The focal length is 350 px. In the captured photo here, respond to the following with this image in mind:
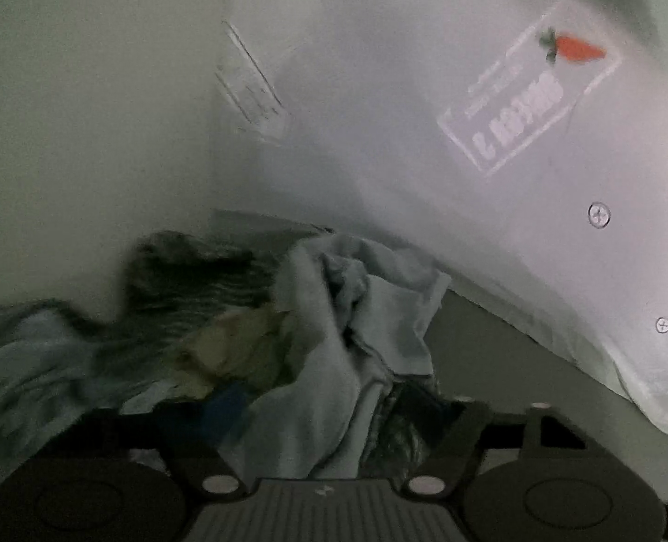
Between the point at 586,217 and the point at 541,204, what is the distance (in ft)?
0.214

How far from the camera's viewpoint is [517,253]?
416 mm

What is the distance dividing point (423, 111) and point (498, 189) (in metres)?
0.132

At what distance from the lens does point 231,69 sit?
0.415 metres

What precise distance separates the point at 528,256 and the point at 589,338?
0.180m

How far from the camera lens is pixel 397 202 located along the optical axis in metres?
0.447

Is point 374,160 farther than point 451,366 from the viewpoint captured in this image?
Yes

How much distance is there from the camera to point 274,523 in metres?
0.045

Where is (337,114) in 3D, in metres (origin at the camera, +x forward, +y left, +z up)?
(0.410, -0.006, 0.201)

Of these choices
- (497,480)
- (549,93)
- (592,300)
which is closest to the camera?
(497,480)

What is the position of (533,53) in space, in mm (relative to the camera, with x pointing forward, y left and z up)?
(278, -225, 244)

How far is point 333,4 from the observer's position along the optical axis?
1.083 ft

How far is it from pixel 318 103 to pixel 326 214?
157 mm

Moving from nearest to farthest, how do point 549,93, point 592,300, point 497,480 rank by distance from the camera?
point 497,480 → point 549,93 → point 592,300

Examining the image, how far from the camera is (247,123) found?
1.505 ft

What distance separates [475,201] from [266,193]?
0.981 ft

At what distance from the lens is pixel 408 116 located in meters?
0.380

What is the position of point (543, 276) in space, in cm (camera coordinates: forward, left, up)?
(41.3, -28.9, -0.3)

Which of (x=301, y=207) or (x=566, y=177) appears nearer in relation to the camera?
(x=566, y=177)

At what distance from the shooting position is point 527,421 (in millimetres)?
78

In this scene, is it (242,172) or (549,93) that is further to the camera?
(242,172)

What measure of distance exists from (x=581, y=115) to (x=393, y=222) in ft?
0.951

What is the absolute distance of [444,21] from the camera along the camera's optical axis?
299 millimetres
